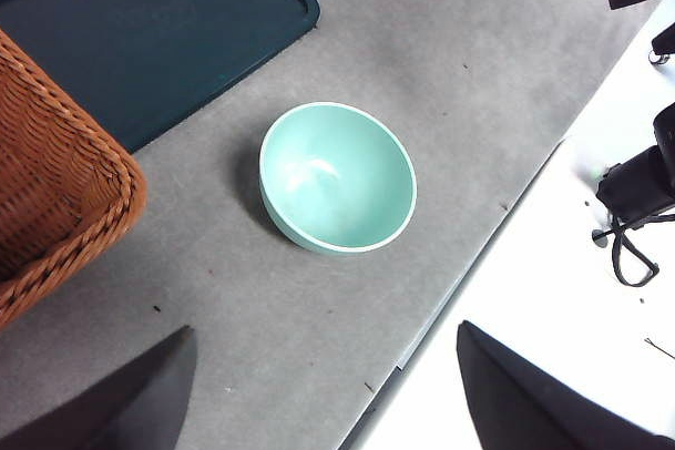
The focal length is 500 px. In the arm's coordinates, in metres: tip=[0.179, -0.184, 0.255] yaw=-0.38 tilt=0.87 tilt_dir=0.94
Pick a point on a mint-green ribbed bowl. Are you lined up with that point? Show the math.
Mint-green ribbed bowl: at (339, 177)
Spot straight below the gripper: (229, 427)
Gap right in the picture ~ 0.073 m
Gap up in the picture ~ 0.193 m
Picture right, in the arm's axes = (cos(yaw), sin(yaw)) = (cos(-0.38), sin(-0.38)) = (0.929, -0.371)
Picture up, in the arm's axes = (-sin(yaw), cos(yaw)) = (0.371, 0.929)
Move = gap right * picture right + gap up * picture up = 0.073 * (0.929, -0.371) + 0.193 * (0.371, 0.929) = (0.139, 0.152) m
New position = tip + move = (0.179, -0.184) + (0.139, 0.152) = (0.318, -0.032) m
Length of the move = sqrt(0.139**2 + 0.152**2) = 0.206 m
Lined up (within 0.02 m)? 0.206 >= 0.02, so no
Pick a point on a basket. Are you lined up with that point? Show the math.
Basket: at (32, 162)
Spot straight below the gripper: (229, 427)
Gap right in the picture ~ -0.146 m
Gap up in the picture ~ 0.157 m
Picture right, in the arm's axes = (cos(yaw), sin(yaw)) = (cos(-0.38), sin(-0.38)) = (0.929, -0.371)
Picture up, in the arm's axes = (-sin(yaw), cos(yaw)) = (0.371, 0.929)
Move = gap right * picture right + gap up * picture up = -0.146 * (0.929, -0.371) + 0.157 * (0.371, 0.929) = (-0.077, 0.200) m
New position = tip + move = (0.179, -0.184) + (-0.077, 0.200) = (0.102, 0.016) m
Length of the move = sqrt((-0.077)**2 + 0.200**2) = 0.214 m
Lined up (within 0.02 m)? 0.214 >= 0.02, so no
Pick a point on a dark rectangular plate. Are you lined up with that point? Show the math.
Dark rectangular plate: at (155, 28)
Spot straight below the gripper: (229, 427)
Gap right in the picture ~ -0.089 m
Gap up in the picture ~ 0.301 m
Picture right, in the arm's axes = (cos(yaw), sin(yaw)) = (cos(-0.38), sin(-0.38)) = (0.929, -0.371)
Picture up, in the arm's axes = (-sin(yaw), cos(yaw)) = (0.371, 0.929)
Move = gap right * picture right + gap up * picture up = -0.089 * (0.929, -0.371) + 0.301 * (0.371, 0.929) = (0.029, 0.313) m
New position = tip + move = (0.179, -0.184) + (0.029, 0.313) = (0.208, 0.129) m
Length of the move = sqrt(0.029**2 + 0.313**2) = 0.314 m
Lined up (within 0.02 m)? 0.314 >= 0.02, so no
